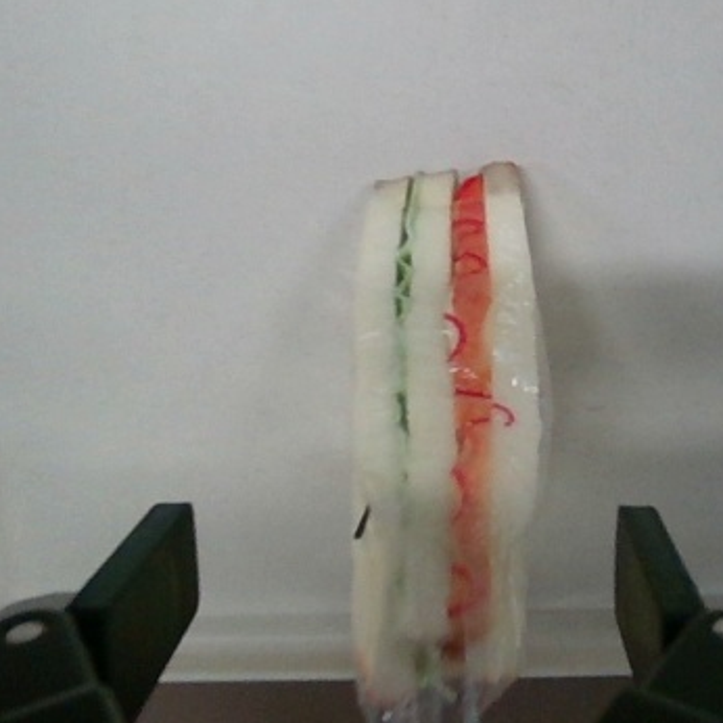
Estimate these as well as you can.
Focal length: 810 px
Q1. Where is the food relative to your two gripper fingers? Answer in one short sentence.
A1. The food is between the two gripper fingers.

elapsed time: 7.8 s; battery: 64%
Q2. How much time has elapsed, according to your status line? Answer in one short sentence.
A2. 7.8 seconds have elapsed.

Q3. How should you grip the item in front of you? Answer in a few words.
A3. Gently, without squashing it.

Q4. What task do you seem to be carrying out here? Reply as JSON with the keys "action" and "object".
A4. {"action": "grasp", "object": "wrapped sandwich"}

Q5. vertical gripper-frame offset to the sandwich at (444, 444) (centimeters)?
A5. up: 0.3 cm

